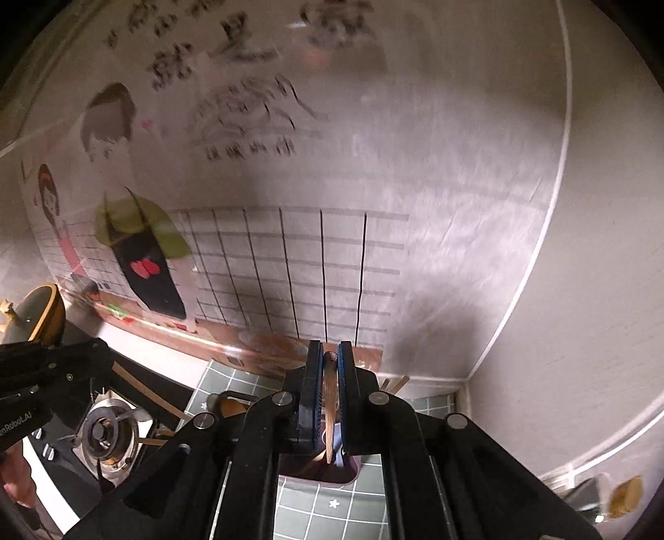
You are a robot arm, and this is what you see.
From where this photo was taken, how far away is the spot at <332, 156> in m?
It's roughly 0.197 m from the lens.

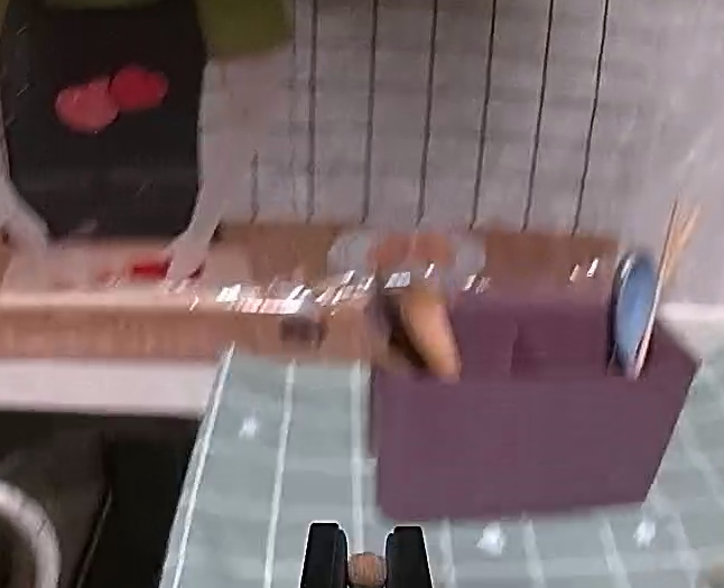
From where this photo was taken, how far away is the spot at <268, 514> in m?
It's roughly 0.391 m from the lens.

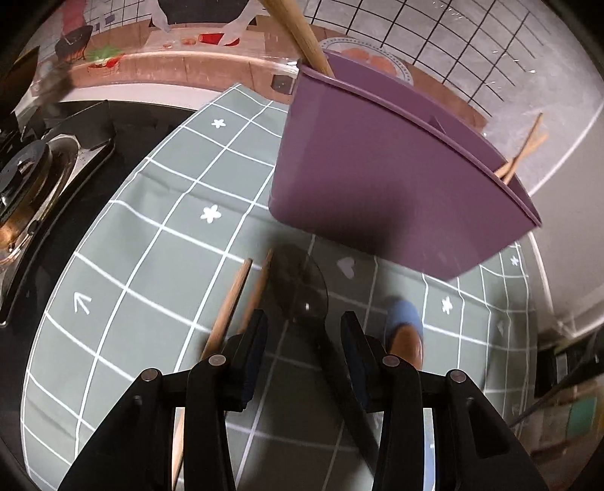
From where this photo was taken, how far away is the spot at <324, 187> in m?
It's roughly 0.126 m from the lens.

